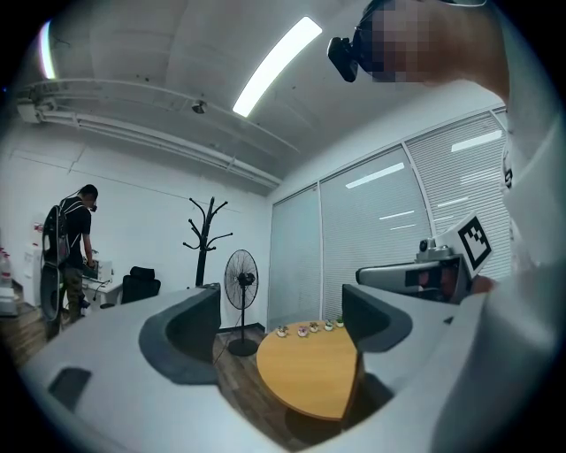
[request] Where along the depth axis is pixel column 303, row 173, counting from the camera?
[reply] ~80.3 inches
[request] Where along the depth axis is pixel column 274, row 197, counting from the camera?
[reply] ~99.6 inches
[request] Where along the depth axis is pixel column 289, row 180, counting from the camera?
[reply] ~89.9 inches
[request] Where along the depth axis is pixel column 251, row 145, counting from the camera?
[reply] ~94.3 inches
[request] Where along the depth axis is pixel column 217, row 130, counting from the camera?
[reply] ~79.5 inches
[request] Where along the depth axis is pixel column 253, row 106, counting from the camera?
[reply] ~44.9 inches
